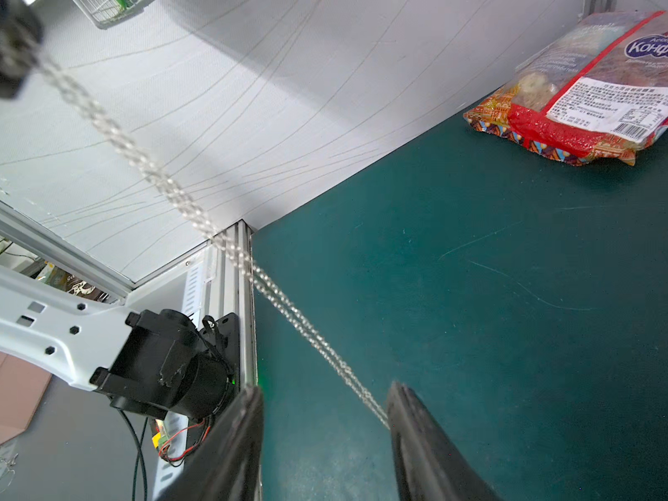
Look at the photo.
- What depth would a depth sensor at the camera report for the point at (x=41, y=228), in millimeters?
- about 476 mm
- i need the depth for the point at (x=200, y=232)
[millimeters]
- about 580 mm
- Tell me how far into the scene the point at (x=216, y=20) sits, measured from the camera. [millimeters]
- about 368 mm
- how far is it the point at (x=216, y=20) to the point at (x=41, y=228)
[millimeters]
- about 456 mm
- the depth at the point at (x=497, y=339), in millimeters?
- about 281 mm
